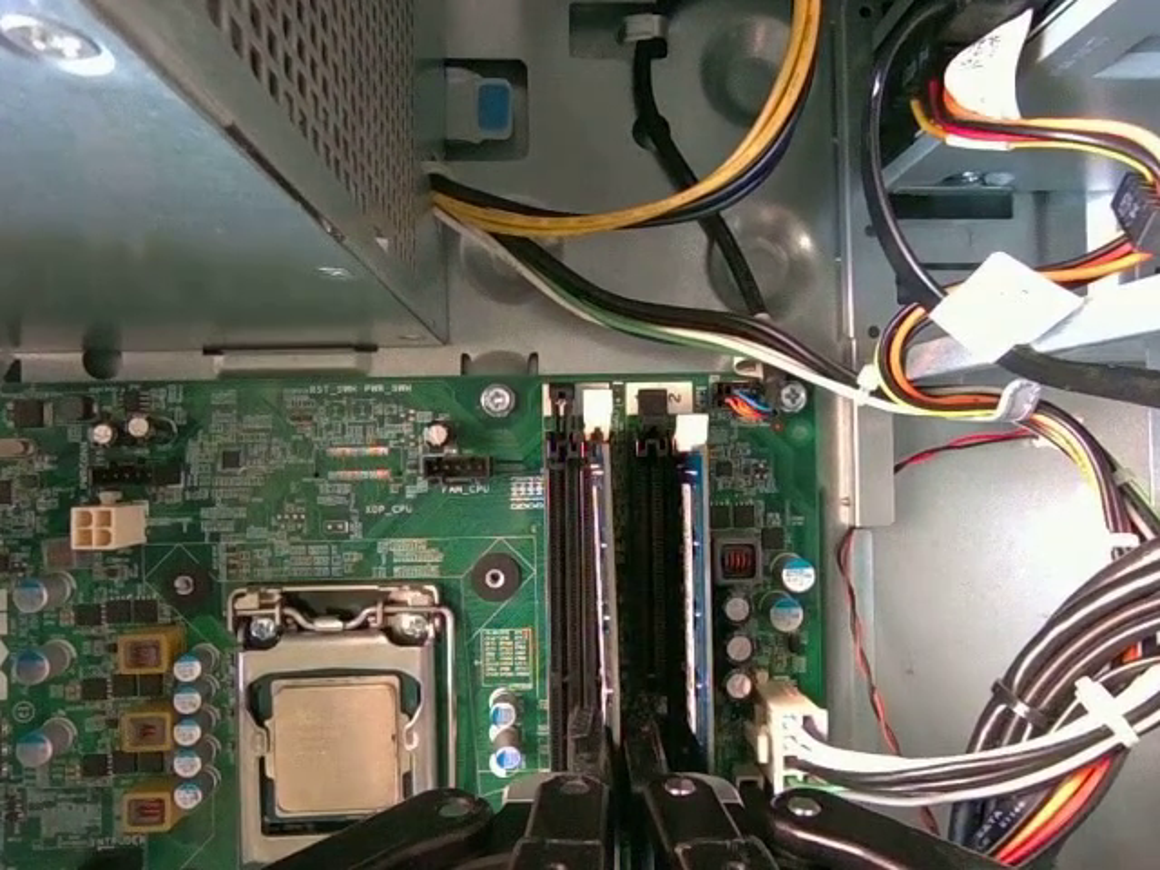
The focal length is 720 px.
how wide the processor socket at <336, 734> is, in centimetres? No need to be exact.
3 centimetres

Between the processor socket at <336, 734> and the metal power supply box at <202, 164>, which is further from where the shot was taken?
the processor socket

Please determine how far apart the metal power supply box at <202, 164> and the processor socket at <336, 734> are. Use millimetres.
141 millimetres

